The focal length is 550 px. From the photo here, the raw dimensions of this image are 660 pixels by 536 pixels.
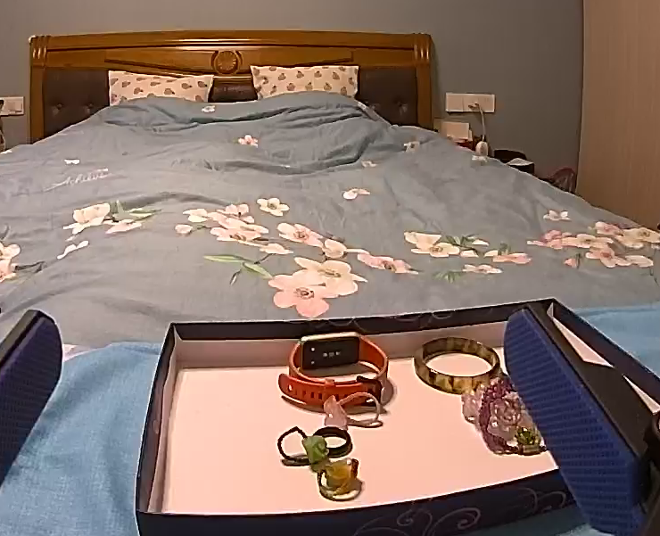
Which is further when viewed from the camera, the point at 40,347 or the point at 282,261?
the point at 282,261

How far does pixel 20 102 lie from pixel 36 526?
2.50 metres

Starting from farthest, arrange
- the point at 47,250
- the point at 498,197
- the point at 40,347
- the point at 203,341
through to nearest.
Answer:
1. the point at 498,197
2. the point at 47,250
3. the point at 203,341
4. the point at 40,347

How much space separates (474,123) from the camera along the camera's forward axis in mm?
2508

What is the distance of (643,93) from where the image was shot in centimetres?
204.9

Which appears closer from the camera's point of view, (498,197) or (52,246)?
(52,246)

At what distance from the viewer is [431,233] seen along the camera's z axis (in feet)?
3.41

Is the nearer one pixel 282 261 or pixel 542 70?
pixel 282 261

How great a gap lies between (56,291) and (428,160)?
1283 mm

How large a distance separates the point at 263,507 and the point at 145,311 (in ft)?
1.18

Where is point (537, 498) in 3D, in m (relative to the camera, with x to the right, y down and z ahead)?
(0.102, 0.118, 0.241)

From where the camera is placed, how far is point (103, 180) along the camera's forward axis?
1.06 metres

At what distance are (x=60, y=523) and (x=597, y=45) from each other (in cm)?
281.0

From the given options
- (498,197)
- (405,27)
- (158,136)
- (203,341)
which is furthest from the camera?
(405,27)

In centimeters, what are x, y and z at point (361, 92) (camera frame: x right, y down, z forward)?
(13.9, -72.9, 221.4)

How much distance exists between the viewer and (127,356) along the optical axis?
0.38 meters

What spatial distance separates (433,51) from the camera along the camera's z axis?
2355 mm

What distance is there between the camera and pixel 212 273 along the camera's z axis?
0.65 m

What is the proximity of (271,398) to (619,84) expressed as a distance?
250.0cm

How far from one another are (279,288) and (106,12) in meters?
2.08

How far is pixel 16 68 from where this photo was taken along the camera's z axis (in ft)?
6.99

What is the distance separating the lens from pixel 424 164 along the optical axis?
1600 mm

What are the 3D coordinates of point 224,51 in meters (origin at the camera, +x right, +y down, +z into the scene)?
(-0.446, -0.912, 2.170)
